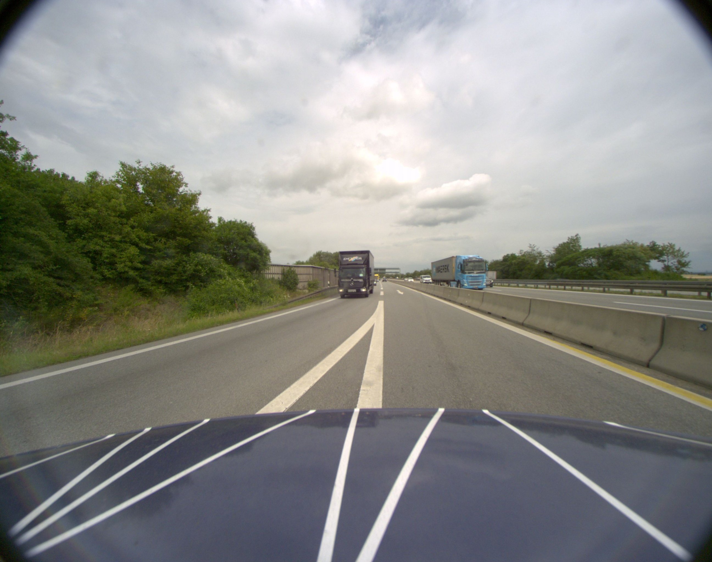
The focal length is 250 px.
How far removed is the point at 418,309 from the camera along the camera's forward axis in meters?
12.4

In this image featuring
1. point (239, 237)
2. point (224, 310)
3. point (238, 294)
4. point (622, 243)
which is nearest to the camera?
point (224, 310)

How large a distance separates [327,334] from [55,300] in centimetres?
931

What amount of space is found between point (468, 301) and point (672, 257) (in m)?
63.4

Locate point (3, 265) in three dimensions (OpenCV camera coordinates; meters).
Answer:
(-10.63, -0.55, 7.52)

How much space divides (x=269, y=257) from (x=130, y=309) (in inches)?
366

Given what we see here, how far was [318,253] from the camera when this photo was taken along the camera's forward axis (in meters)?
67.0

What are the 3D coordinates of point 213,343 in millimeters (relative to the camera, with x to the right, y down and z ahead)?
(-3943, 1645, 6870)

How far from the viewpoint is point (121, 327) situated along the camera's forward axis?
31.9 ft

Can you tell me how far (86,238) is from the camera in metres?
10.8

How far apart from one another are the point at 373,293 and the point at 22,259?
2120 centimetres

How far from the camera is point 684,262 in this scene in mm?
47221

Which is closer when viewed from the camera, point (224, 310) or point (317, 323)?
point (317, 323)

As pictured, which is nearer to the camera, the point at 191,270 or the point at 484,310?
the point at 484,310

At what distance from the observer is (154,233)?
12.8 meters

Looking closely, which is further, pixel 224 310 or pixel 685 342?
pixel 224 310

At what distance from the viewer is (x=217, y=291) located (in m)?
14.1

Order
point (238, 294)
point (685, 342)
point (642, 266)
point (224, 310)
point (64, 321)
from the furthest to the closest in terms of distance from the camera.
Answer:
point (642, 266), point (238, 294), point (224, 310), point (64, 321), point (685, 342)

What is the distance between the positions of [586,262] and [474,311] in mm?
59732

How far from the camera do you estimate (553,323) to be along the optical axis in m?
6.20

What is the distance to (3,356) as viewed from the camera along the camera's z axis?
6.37 m

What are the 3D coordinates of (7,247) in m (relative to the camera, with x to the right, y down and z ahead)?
(-10.43, -1.09, 7.45)

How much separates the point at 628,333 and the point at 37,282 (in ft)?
48.9
